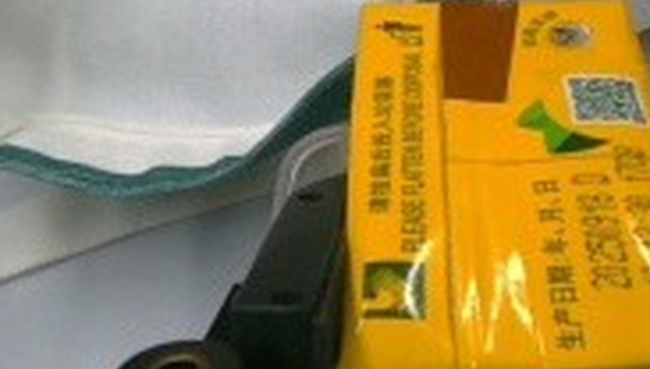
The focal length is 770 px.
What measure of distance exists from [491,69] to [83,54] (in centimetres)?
17.3

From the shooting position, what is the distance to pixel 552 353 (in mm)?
61

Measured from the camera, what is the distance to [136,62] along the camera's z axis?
229mm

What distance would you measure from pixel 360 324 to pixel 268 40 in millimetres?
161

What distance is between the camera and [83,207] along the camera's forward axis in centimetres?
24.1

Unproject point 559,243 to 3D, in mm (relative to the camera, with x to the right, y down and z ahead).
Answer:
(21, 5, 67)

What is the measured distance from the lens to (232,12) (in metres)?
0.222

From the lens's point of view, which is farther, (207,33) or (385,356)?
(207,33)

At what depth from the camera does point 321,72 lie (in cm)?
21.4

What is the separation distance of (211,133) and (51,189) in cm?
6.0

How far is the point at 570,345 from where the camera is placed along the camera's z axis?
0.061 m

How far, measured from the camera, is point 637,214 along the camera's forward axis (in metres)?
0.069

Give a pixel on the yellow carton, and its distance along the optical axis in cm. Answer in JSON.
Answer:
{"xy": [513, 271], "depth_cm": 6.5}

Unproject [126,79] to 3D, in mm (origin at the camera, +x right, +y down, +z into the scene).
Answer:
(-55, -30, 229)

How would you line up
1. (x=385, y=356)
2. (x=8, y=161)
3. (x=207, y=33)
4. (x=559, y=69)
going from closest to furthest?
(x=385, y=356) < (x=559, y=69) < (x=8, y=161) < (x=207, y=33)

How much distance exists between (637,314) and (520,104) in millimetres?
28

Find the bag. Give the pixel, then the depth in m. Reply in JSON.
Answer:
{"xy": [136, 23], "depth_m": 0.230}

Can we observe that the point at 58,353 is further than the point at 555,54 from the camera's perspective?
Yes

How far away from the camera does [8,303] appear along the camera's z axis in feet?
0.745
